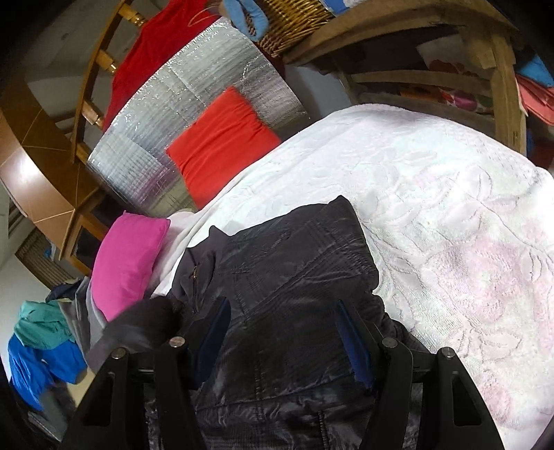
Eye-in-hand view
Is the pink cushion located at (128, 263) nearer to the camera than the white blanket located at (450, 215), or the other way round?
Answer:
The white blanket
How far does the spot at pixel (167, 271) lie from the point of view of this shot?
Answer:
553 millimetres
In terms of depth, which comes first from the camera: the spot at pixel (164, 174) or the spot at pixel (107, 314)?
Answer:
The spot at pixel (107, 314)
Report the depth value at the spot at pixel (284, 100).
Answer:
752 millimetres
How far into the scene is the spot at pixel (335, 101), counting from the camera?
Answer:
807 millimetres
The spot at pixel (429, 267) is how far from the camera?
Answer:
161 millimetres
